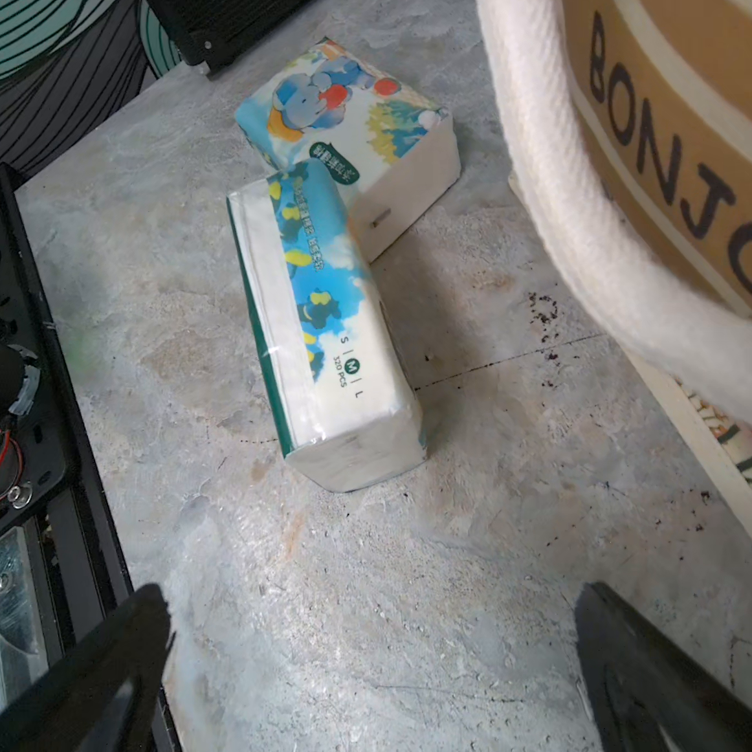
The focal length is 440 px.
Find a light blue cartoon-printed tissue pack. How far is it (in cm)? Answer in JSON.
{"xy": [331, 111], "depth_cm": 29.1}
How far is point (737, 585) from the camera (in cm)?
18.6
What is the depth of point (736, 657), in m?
0.177
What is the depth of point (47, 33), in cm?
45.2
